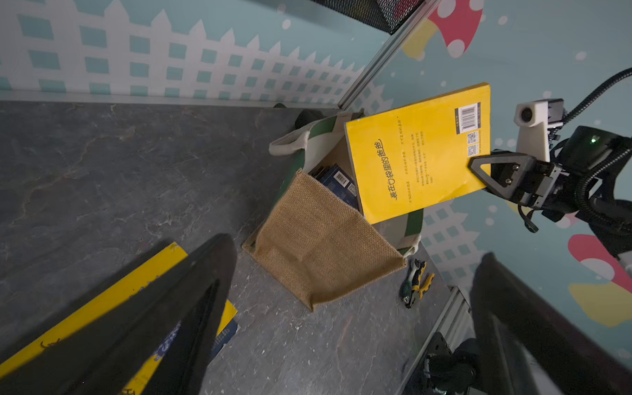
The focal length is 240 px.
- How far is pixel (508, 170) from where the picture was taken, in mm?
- around 330 millimetres
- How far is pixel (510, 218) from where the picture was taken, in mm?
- around 677 millimetres
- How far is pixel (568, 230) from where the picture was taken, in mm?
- around 612 millimetres
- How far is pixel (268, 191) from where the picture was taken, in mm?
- around 541 millimetres
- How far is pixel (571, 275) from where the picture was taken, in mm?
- around 635 millimetres
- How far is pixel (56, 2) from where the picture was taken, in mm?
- around 295 millimetres
